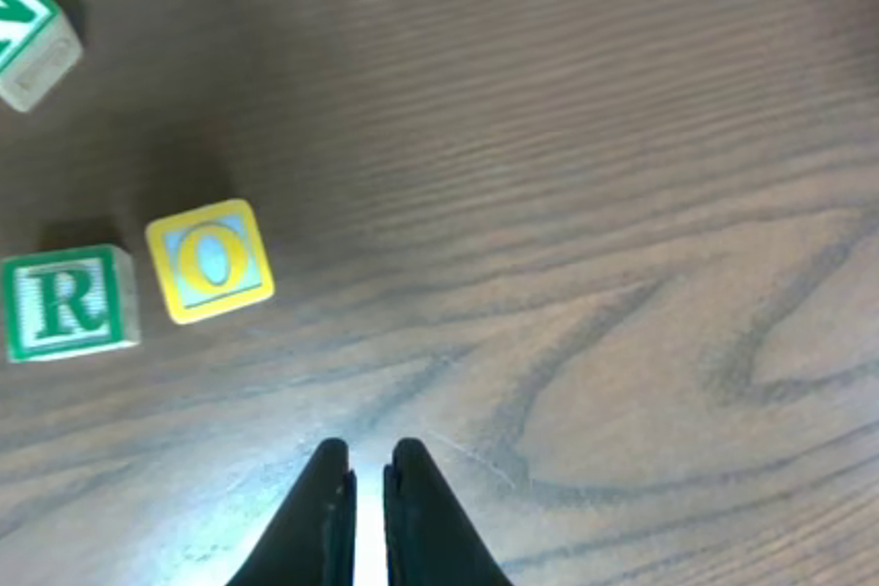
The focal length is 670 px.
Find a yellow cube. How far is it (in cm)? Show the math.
Location: (205, 242)
Edge pixels: (157, 276), (262, 246)
Size in pixels = sqrt((262 - 157)^2 + (276 - 246)^2) = 109 px
Real size ≈ 3.0 cm
Depth = focal length * real size / size in pixels = 670 * 3.0 / 109 = 18.4 cm
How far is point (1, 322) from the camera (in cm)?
20.5
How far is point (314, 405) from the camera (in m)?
0.219
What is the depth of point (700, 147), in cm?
25.5
